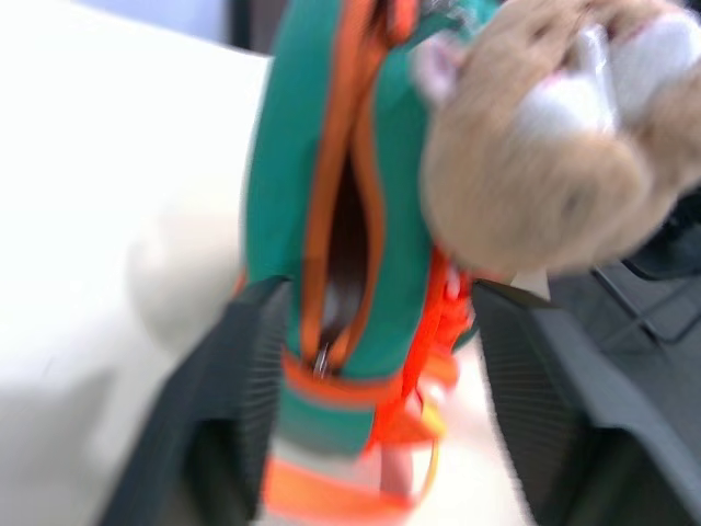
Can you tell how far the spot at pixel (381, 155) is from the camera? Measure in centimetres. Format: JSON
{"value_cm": 11.9}
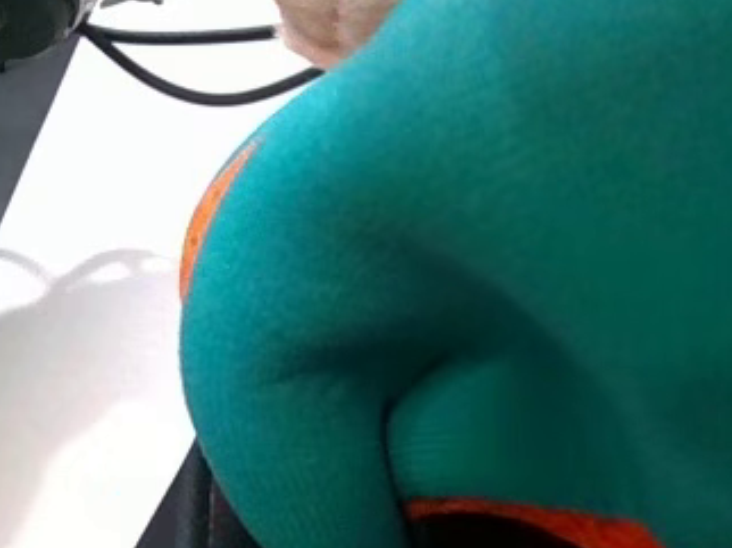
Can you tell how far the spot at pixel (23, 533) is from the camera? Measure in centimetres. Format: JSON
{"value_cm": 30.4}
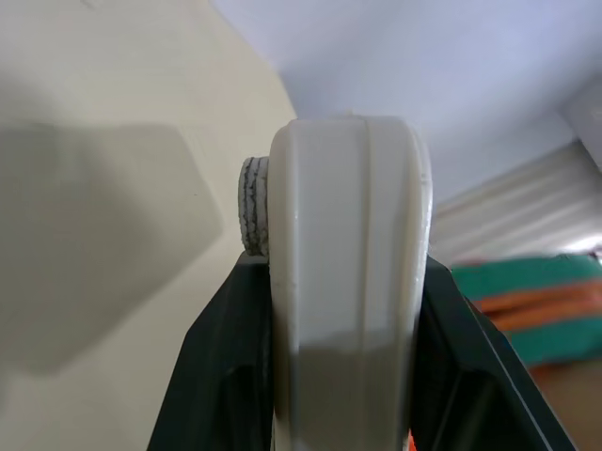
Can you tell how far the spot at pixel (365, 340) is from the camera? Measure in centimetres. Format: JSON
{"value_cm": 6.5}
